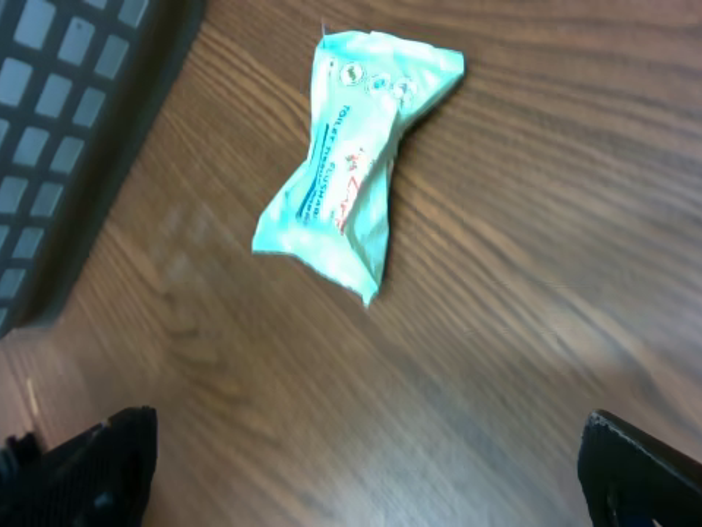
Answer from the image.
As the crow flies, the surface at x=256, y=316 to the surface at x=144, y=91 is 7 inches.
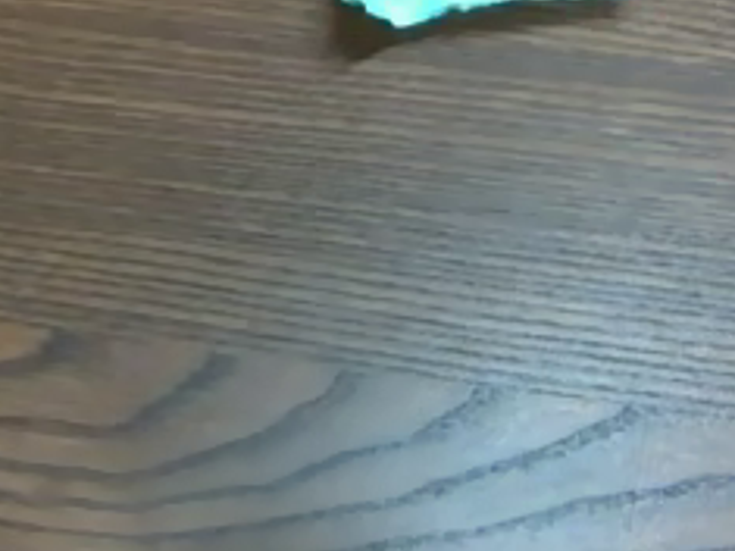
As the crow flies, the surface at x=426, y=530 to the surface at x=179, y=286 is 3 inches.
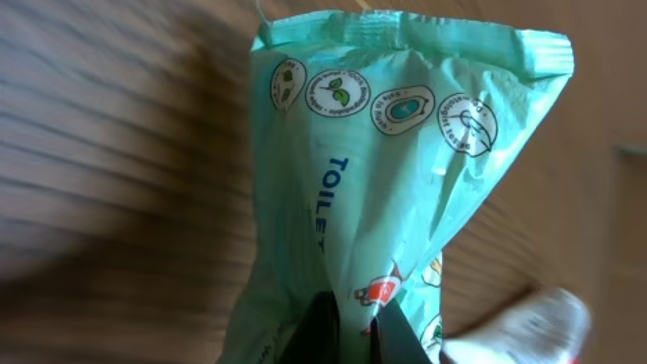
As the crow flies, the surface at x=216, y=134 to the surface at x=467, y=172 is 3 inches.
